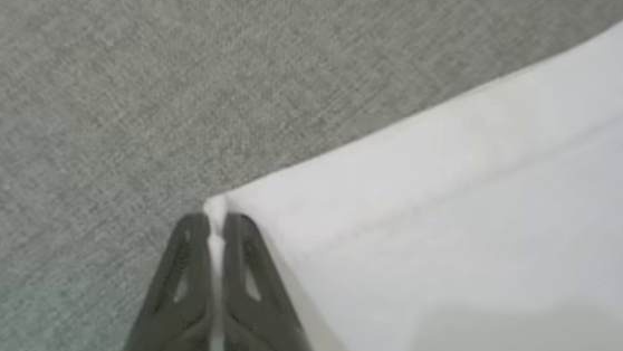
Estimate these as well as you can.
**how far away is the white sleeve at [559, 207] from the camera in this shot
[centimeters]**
11.7

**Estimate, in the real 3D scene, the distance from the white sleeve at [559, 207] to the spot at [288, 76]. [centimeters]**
6.0

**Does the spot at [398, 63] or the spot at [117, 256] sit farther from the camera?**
spot at [398, 63]

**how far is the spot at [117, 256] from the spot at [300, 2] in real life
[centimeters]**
6.5

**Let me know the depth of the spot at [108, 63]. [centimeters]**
10.6

